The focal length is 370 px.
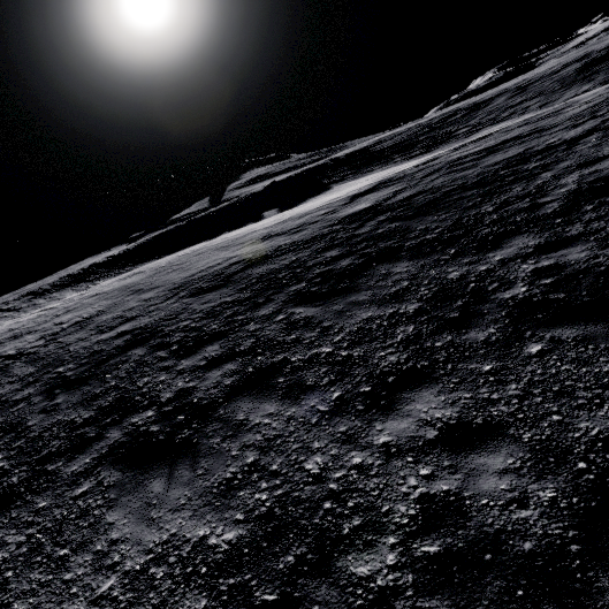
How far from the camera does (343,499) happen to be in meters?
3.40

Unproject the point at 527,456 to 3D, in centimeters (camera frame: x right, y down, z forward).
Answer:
(192, 132, 327)

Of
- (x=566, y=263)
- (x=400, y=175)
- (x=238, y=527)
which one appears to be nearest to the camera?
(x=238, y=527)

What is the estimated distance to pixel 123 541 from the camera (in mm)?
3675

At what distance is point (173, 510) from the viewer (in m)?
3.84

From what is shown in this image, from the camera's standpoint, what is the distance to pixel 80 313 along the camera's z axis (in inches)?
518

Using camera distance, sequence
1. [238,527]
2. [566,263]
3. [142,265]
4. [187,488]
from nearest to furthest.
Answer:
[238,527] < [187,488] < [566,263] < [142,265]

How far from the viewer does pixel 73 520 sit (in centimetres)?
413

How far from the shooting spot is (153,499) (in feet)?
13.3

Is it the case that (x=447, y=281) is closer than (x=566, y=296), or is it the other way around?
(x=566, y=296)

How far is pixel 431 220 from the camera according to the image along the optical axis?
9126 mm

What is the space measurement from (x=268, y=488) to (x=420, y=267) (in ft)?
16.2

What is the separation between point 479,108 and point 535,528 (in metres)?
41.5

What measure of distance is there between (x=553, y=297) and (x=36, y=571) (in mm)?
6899

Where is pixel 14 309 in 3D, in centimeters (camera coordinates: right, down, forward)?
(-1639, 27, 1979)

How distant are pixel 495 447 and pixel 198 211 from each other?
1913 inches

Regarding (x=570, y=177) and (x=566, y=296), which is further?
(x=570, y=177)

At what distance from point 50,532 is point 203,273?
8798 millimetres

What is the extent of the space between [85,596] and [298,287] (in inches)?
241

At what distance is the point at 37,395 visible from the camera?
7527 millimetres

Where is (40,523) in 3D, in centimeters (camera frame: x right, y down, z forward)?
(-325, 270, 424)

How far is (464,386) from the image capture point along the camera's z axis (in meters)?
4.19
